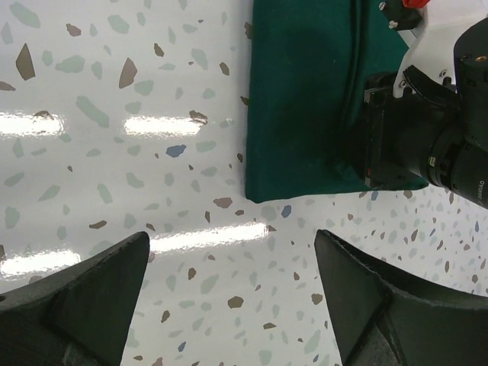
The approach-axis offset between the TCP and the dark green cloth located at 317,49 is twenty-two centimetres.
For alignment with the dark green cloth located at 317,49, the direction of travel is right.
